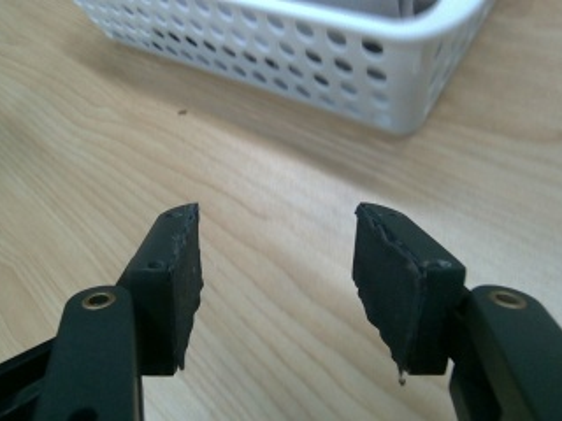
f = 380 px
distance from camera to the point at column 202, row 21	18.0 centimeters
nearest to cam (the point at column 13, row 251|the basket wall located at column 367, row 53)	The basket wall located at column 367, row 53
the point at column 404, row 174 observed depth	17.8 centimeters
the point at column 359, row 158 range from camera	18.7 centimeters
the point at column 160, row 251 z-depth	7.5 centimeters
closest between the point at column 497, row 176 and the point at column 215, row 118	The point at column 497, row 176
